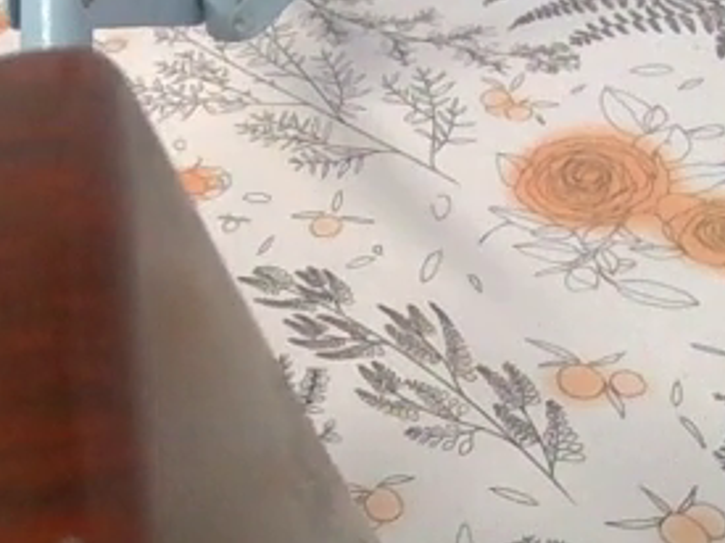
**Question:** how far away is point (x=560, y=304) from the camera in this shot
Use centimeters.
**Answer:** The depth is 31.0 cm.

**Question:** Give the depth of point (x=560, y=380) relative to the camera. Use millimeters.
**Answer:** It's about 291 mm away.

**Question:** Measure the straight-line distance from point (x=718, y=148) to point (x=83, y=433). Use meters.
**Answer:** 0.330 m or so.

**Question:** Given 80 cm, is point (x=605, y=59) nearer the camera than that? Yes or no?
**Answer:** yes

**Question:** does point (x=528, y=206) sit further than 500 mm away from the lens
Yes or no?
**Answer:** no

